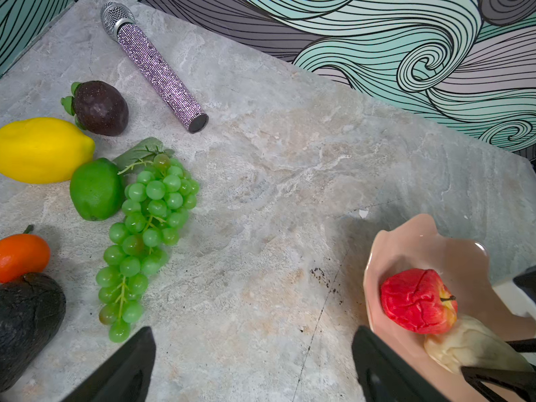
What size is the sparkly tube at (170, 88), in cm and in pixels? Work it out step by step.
Physical size ≈ 19.1 cm
Edge pixels: (121, 26), (202, 128)
Size in pixels = √((202 − 121)² + (128 − 26)²) = 130 px
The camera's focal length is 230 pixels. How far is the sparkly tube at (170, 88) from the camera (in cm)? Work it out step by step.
Distance from the camera = focal length × physical size / size in pixels = 230 × 19.1 / 130 = 33.8 cm
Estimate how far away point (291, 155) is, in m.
0.386
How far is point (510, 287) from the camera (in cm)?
20.5
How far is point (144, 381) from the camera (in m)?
0.083
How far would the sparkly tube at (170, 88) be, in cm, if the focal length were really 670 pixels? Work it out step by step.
Distance from the camera = focal length × physical size / size in pixels = 670 × 19.1 / 130 = 98.4 cm
